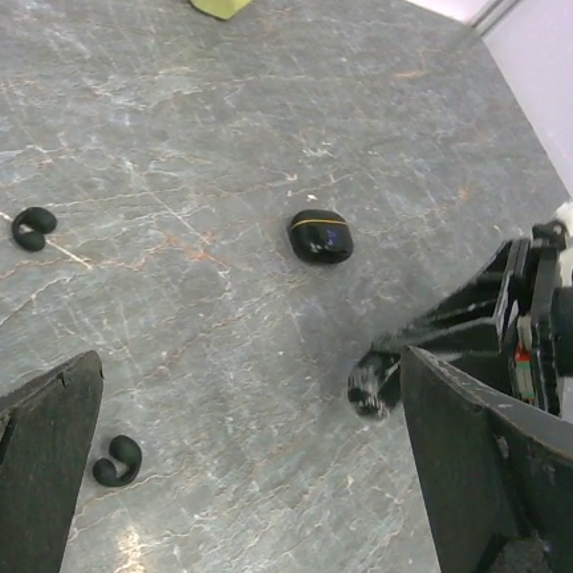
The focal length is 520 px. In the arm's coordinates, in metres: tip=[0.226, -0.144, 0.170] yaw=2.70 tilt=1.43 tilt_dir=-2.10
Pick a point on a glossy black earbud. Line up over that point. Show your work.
Glossy black earbud: pixel (124, 450)
Where the gripper would land: (110, 467)
Gap right in the picture ~ 0.005 m
Gap up in the picture ~ 0.009 m
Picture right, in the arm's axes = (cos(yaw), sin(yaw)) = (cos(2.70), sin(2.70)) = (-0.904, 0.427)
Picture up, in the arm's axes = (-sin(yaw), cos(yaw)) = (-0.427, -0.904)
Move = gap right * picture right + gap up * picture up = 0.005 * (-0.904, 0.427) + 0.009 * (-0.427, -0.904) = (-0.008, -0.006) m
New position = tip + move = (0.226, -0.144) + (-0.008, -0.006) = (0.218, -0.150) m
Length of the move = sqrt((-0.008)**2 + (-0.006)**2) = 0.010 m
Lined up before the move (within 0.02 m)? 0.010 < 0.02, so yes
